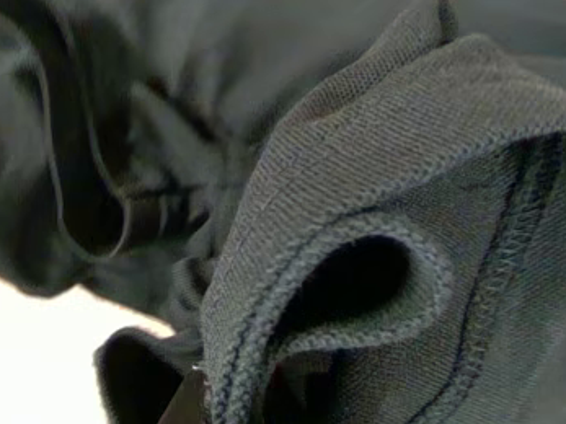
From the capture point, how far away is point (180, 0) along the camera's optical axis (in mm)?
221

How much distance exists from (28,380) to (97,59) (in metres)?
0.185

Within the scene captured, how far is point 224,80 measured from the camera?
22.0 cm

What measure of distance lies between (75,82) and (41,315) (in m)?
0.144

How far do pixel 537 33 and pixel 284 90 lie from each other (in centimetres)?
9.7

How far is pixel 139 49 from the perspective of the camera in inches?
8.83

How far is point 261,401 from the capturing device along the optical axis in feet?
0.241

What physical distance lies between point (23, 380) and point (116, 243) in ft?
0.460

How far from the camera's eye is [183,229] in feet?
0.724

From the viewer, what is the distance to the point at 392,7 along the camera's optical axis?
0.209 meters

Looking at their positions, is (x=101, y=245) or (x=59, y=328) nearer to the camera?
(x=101, y=245)

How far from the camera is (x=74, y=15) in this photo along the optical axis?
223mm

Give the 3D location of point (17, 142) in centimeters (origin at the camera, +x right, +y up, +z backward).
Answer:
(-12.0, 3.1, -22.8)

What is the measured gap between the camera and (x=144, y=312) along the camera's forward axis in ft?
0.838

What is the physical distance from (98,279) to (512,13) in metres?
0.217

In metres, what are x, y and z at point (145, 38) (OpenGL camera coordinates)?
(-0.060, 0.076, -0.224)

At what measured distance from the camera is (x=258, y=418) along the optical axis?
71 millimetres

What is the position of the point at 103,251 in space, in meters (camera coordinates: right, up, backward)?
(-0.071, -0.016, -0.206)

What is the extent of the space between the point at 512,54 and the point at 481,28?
0.051 feet

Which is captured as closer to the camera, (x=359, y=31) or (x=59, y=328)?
(x=359, y=31)
